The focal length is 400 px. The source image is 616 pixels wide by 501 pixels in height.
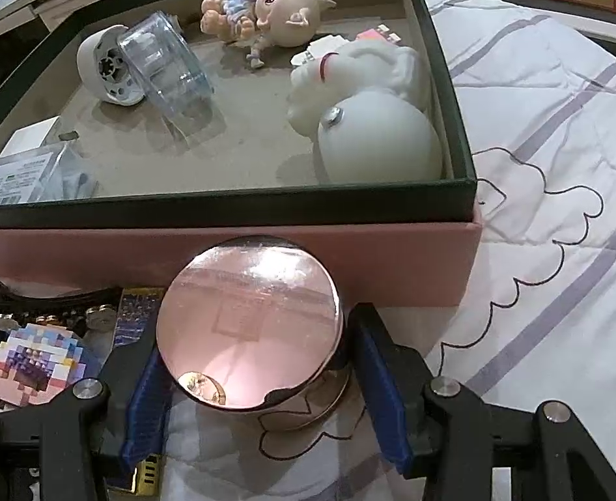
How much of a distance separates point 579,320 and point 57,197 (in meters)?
0.223

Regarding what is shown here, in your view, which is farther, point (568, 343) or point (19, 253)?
point (19, 253)

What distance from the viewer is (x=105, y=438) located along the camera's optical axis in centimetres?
6.3

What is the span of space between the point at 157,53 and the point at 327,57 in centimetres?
10.6

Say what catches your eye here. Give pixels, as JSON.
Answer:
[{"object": "round mirror", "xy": [249, 326]}]

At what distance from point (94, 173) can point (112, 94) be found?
0.195ft

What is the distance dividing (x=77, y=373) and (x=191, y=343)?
6.7 centimetres

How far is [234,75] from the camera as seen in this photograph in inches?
8.89

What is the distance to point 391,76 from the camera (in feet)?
0.418

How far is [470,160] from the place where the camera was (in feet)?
0.288

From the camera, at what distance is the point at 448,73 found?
10.6cm

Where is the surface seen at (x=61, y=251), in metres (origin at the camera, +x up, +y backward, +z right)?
(-0.002, -0.133, -0.093)

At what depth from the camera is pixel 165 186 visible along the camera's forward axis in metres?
0.183

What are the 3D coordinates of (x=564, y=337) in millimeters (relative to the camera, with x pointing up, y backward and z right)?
(-30, -111, 85)

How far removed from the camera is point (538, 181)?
14.4cm

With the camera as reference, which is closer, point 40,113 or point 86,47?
point 86,47

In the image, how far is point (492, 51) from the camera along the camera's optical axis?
0.635ft

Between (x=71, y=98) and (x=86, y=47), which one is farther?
(x=71, y=98)
